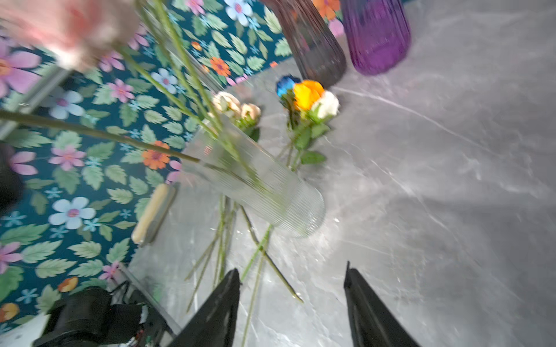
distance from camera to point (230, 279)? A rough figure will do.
0.08 m
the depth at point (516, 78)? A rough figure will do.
0.24 m
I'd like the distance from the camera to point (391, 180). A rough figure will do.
0.27 m
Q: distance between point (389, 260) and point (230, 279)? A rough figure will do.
0.21 m
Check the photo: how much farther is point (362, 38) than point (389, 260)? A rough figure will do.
0.11 m
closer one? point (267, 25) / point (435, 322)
point (435, 322)
